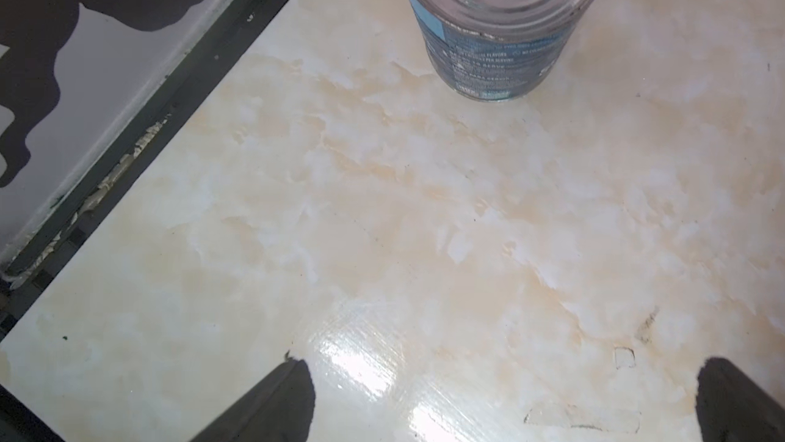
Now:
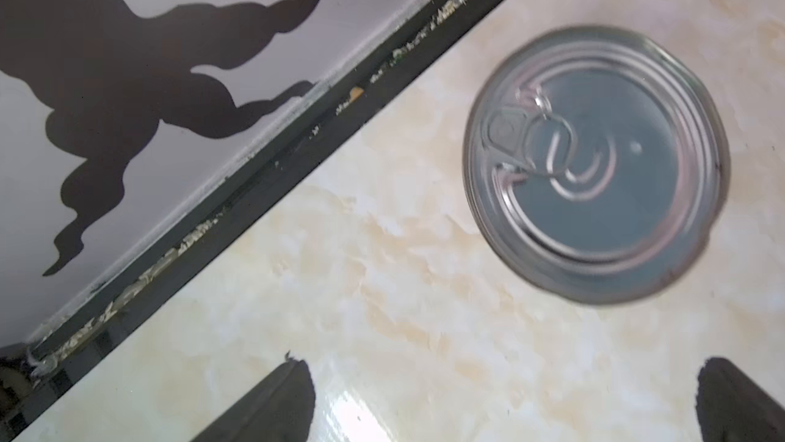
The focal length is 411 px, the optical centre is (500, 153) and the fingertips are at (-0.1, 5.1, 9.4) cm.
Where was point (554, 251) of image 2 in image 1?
[482, 8]
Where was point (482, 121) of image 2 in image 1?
out of view
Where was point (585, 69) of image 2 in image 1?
out of view
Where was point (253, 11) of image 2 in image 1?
out of view
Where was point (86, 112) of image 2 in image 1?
out of view
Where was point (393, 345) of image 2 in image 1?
[362, 183]
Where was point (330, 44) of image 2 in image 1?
out of view
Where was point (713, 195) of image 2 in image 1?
out of view
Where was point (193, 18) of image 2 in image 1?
out of view
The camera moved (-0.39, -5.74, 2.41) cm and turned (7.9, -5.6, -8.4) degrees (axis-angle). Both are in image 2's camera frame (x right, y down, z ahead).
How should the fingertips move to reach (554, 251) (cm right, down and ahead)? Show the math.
In image 1: (482, 8)
Lens distortion: small, but non-square pixels can throw off triangulation
Estimated depth ≈ 13.1 cm
Right of the camera ≈ 1.7 cm
Down from the camera ≈ 2.9 cm
From the fingertips = (right, down, depth) - fingertips = (1.7, 2.9, 13.1) - (-0.1, 5.1, 9.4) = (1.8, -2.2, 3.7) cm
Is that point where the fingertips would close? no
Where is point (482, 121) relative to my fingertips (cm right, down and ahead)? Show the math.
In image 1: out of view, so can't triangulate
Estimated depth ≈ 13.8 cm
Right of the camera = (x - centre x) × depth / focal length = (482 - 500) × 13.8 / 411 = -0.6 cm
Down from the camera = (y - centre y) × depth / focal length = (121 - 153) × 13.8 / 411 = -1.1 cm
From the fingertips = (right, down, depth) - fingertips = (-0.6, -1.1, 13.8) - (-0.1, 5.1, 9.4) = (-0.5, -6.2, 4.4) cm
Is that point where the fingertips would close? no
